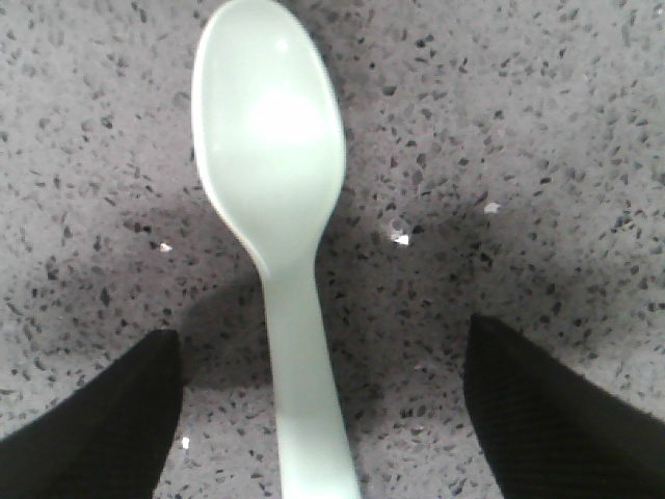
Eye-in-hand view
To point right at the spoon at <266, 122>, the image-frame shift for the gripper is up.
The axial distance from the jaws to the spoon at <266, 122> is 1.7 centimetres.
To reach the spoon at <266, 122>, the hand has to go left.
